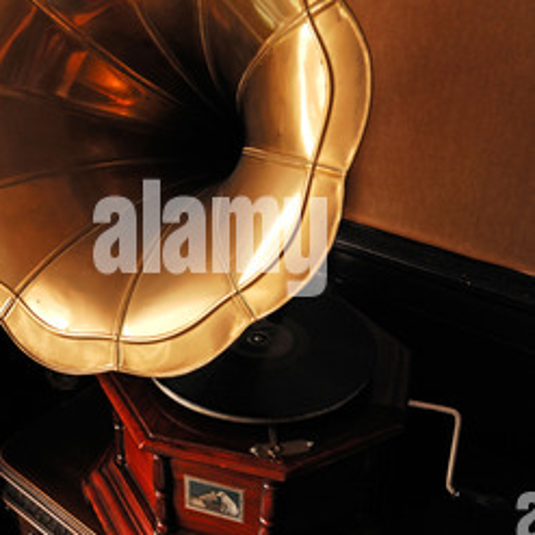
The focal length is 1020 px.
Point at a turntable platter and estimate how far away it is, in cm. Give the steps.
Location: (284, 367)
Edges: (178, 401), (371, 334)
Span in pixels = √((371 - 178)² + (401 - 334)²) = 204 px
Real span ≈ 21.8 cm
Distance = focal length · real span / span in pixels = 1020 · 21.8 / 204 = 109.0 cm
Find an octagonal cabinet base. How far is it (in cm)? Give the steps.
Location: (243, 501)
Edges: (85, 481), (382, 518)
Span in pixels = √((382 - 85)² + (518 - 481)²) = 299 px
Real span ≈ 31.6 cm
Distance = focal length · real span / span in pixels = 1020 · 31.6 / 299 = 107.8 cm
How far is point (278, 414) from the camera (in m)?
1.024
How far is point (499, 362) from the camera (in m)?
1.242
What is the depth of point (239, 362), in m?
1.094
